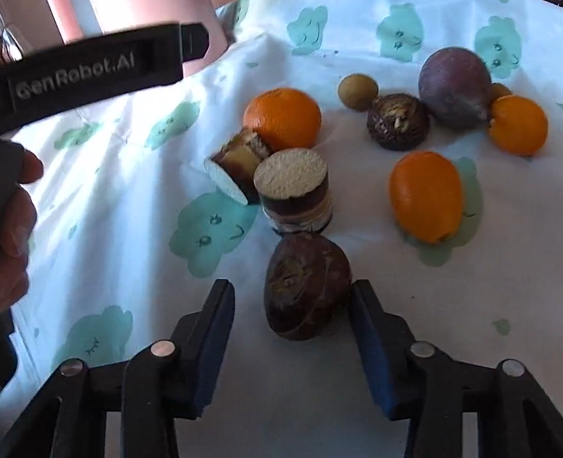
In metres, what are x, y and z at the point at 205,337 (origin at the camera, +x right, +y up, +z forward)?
(-0.022, -0.031, 0.086)

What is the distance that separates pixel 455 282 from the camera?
11.8cm

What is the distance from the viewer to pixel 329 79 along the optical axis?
23.8 centimetres

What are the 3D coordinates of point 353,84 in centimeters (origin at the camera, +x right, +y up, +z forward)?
(4.7, 9.5, 19.1)

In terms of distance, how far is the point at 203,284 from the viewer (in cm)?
14.8

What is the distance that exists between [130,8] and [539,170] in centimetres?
38.3

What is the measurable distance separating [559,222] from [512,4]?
204mm

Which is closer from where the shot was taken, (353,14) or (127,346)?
(127,346)

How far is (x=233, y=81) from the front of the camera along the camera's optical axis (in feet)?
0.84

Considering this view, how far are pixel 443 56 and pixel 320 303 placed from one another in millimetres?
152

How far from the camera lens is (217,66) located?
0.31 metres

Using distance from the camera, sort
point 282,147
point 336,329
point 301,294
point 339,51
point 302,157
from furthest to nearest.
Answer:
point 339,51, point 282,147, point 302,157, point 336,329, point 301,294

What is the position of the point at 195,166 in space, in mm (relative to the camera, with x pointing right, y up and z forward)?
(-56, 41, 200)

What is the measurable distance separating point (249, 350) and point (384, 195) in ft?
0.33

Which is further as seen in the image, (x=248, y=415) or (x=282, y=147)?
(x=282, y=147)

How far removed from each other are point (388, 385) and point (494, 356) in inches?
2.43

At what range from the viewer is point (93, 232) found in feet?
0.62

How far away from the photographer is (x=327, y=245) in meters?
0.11

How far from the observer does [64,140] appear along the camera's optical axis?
0.960 feet

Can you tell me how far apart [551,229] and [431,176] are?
7.6 cm

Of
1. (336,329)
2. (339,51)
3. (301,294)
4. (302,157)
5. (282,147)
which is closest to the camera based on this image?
(301,294)

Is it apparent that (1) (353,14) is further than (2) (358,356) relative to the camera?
Yes

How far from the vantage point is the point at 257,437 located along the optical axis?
100 mm
